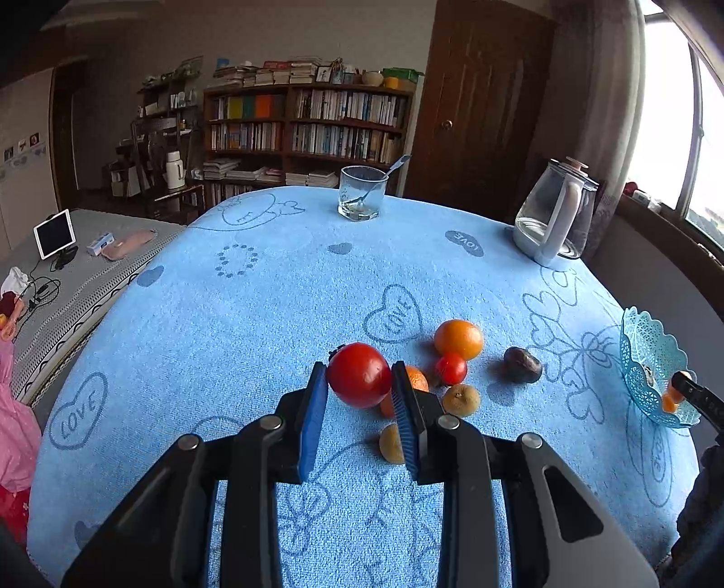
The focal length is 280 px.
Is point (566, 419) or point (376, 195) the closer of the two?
point (566, 419)

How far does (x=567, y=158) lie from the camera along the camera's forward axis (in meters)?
0.361

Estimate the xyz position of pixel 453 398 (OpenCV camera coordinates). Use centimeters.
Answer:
(7.0, 7.4, 18.9)

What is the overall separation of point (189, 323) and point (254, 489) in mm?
214

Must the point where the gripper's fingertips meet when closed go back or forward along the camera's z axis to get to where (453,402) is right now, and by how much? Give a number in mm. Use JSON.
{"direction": "forward", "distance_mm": 57}

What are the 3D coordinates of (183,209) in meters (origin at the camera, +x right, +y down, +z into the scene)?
(-1.352, -0.684, 1.757)

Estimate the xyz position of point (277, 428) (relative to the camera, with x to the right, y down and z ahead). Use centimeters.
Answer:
(-2.4, 3.8, 7.3)

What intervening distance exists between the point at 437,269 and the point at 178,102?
9.367 ft

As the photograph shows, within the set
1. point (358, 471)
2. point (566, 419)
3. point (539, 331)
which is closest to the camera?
point (358, 471)

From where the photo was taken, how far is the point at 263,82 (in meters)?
1.456

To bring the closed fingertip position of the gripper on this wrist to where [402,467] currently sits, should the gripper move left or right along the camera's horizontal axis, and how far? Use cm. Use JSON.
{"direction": "right", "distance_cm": 3.0}

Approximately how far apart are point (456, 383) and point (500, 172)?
1996mm

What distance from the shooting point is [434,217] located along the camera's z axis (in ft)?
1.623

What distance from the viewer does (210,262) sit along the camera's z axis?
0.287 m

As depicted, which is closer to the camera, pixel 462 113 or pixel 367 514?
pixel 367 514

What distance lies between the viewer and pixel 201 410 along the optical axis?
0.540 feet

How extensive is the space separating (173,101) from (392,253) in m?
2.842

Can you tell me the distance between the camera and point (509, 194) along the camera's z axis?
5.624ft

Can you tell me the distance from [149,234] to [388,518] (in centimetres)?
136.4

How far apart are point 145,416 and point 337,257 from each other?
26.7 cm

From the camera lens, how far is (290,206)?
44.0 cm

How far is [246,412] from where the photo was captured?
0.173 metres

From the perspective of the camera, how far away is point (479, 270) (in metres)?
0.367

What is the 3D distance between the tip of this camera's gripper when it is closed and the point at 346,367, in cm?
1.8

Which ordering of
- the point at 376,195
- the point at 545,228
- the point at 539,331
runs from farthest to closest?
1. the point at 545,228
2. the point at 376,195
3. the point at 539,331

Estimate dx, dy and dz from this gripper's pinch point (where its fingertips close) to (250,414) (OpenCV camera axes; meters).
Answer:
(-0.076, 0.046, 0.042)

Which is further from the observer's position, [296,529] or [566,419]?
[566,419]
